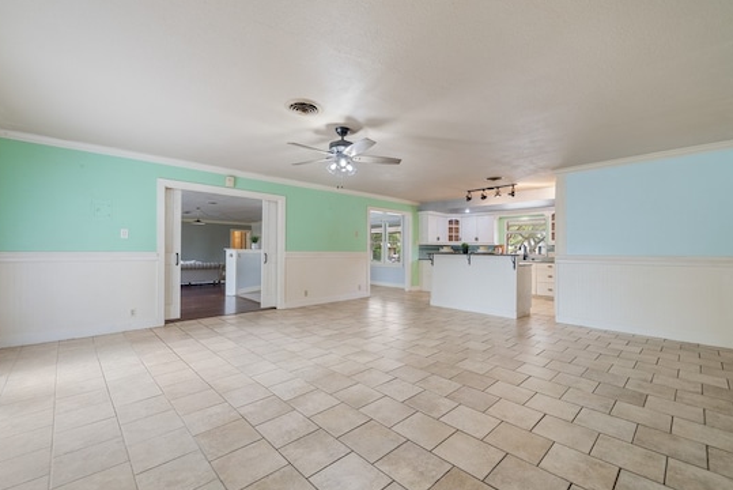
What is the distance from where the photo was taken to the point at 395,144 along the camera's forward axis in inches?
157

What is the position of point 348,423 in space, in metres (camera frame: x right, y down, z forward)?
(-0.11, 1.15, 1.99)

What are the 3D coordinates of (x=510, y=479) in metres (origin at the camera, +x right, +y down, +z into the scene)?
(0.70, 1.14, 1.48)

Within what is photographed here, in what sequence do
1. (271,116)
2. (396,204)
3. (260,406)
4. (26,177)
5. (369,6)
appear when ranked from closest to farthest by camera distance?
(369,6)
(260,406)
(271,116)
(26,177)
(396,204)

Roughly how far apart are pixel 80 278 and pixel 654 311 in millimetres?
7351

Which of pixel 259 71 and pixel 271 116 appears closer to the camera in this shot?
pixel 259 71

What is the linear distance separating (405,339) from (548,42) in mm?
3118

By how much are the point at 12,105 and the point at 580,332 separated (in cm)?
668

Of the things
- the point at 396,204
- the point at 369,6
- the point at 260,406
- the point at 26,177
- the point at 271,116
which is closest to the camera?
the point at 369,6

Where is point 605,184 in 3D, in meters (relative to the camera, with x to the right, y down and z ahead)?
(3.38, -0.84, 4.51)

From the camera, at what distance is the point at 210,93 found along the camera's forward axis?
8.98 ft

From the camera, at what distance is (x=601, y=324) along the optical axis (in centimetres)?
442

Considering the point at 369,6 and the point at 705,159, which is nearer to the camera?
the point at 369,6

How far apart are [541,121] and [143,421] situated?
413 centimetres

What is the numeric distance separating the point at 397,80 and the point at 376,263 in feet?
25.4

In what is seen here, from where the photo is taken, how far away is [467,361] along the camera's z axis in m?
3.11

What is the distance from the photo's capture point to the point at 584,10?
1.75 metres

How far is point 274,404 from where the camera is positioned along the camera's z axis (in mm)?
2251

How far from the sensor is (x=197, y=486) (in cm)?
146

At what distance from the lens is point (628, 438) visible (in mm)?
1805

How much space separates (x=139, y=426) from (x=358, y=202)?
586 cm

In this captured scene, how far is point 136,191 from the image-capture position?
14.8ft

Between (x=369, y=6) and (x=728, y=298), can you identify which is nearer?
(x=369, y=6)
